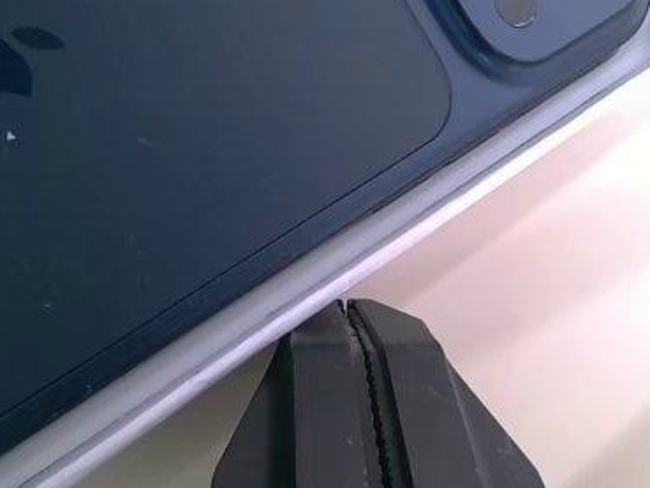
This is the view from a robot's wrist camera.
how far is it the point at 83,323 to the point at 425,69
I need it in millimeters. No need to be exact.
around 55 millimetres
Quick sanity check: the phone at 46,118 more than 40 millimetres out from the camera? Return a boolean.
true
